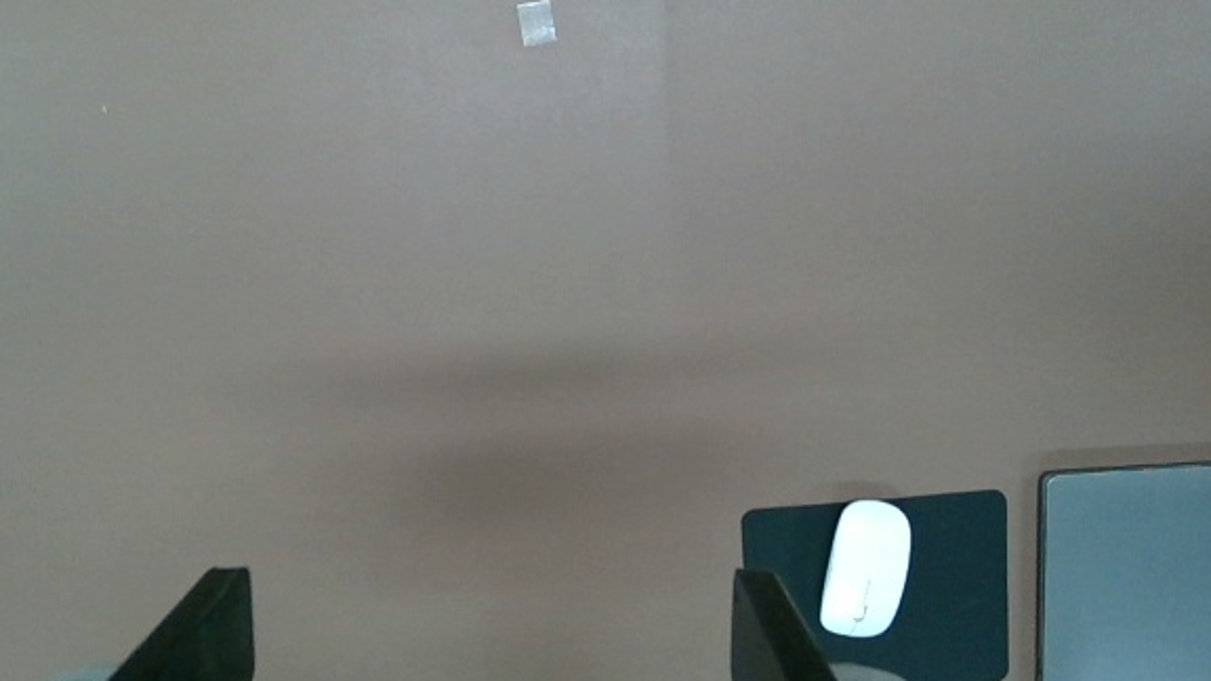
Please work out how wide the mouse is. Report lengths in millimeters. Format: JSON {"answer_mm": 60}
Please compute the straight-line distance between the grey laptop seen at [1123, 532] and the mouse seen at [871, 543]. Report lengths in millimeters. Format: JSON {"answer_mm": 199}
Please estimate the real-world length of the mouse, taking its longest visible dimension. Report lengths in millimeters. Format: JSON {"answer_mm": 112}
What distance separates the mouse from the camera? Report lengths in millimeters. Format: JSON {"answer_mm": 621}
